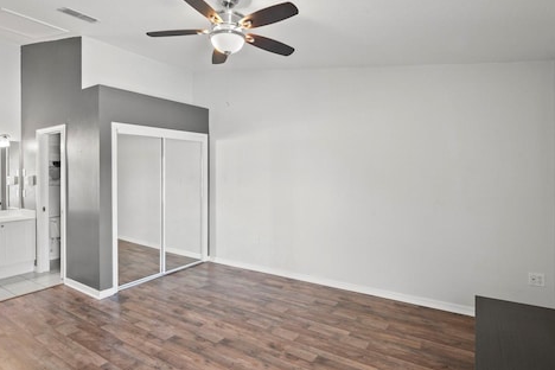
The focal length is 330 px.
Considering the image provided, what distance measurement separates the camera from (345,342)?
2891 mm

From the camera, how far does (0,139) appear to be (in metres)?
4.45

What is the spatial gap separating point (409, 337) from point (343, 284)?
1.17 m

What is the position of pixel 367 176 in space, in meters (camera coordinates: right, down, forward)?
(1.05, -0.11, 3.88)

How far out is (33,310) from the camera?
3.41m

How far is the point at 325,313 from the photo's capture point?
11.3ft

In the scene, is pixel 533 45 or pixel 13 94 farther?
pixel 13 94

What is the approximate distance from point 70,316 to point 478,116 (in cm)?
454

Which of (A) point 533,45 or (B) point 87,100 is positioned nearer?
(A) point 533,45

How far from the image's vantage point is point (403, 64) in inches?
141

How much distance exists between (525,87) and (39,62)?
573 centimetres

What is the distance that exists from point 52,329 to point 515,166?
15.1ft

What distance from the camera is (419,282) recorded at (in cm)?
366

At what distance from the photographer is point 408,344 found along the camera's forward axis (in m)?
2.86

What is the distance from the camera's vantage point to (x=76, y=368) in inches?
96.9

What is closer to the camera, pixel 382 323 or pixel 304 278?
pixel 382 323

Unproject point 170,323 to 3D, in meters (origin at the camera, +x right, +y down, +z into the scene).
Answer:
(-1.02, 1.31, 3.17)

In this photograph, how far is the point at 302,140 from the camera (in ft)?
14.1

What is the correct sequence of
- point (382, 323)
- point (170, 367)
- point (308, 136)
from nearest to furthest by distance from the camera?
point (170, 367) → point (382, 323) → point (308, 136)

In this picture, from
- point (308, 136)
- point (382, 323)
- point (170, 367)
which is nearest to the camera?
point (170, 367)

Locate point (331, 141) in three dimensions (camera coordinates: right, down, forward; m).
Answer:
(0.67, -0.54, 4.08)

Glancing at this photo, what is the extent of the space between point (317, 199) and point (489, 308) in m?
2.17

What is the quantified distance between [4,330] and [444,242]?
433 cm
